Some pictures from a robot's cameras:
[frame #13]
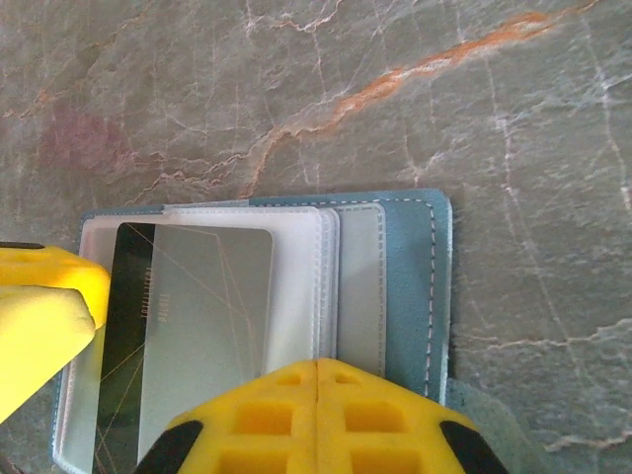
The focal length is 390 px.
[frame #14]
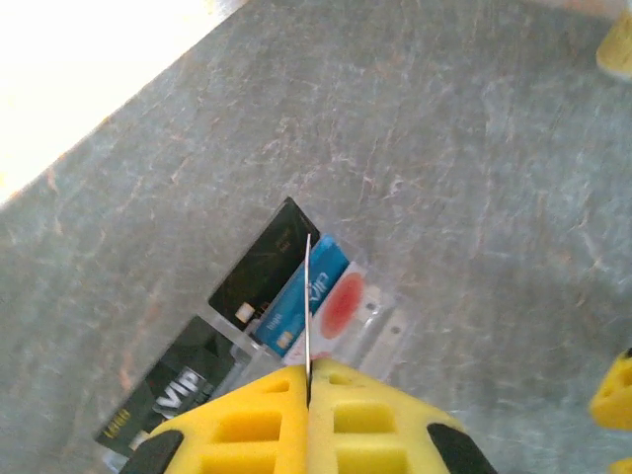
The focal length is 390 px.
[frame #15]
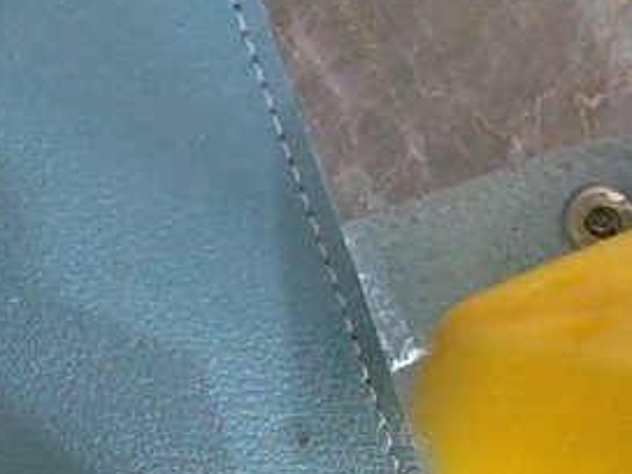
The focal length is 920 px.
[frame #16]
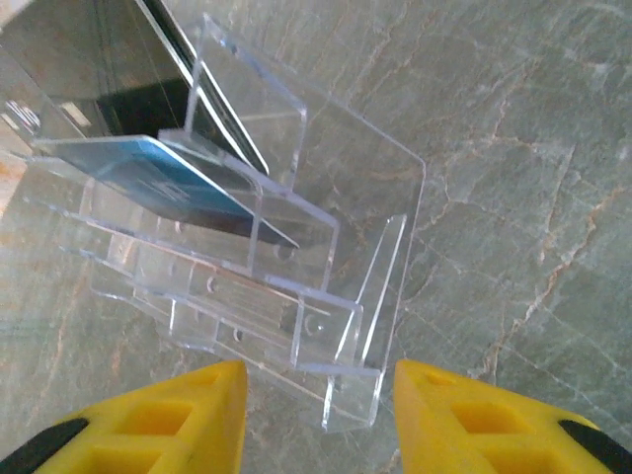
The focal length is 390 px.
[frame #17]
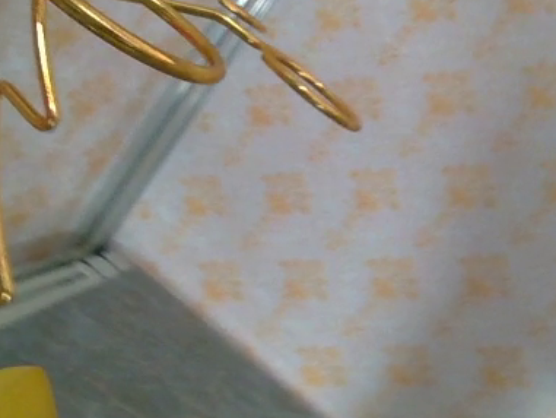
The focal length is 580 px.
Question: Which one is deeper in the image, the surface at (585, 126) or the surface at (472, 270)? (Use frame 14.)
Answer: the surface at (585, 126)

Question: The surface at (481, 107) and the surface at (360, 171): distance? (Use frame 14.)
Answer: 16.1 cm

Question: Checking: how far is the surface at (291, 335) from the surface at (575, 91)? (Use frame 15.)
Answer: 13.9 cm

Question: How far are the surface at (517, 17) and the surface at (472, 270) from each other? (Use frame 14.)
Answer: 37.4 cm

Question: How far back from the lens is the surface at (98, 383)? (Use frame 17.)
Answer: 47.4 cm

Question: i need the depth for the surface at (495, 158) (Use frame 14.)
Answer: 39.9 cm

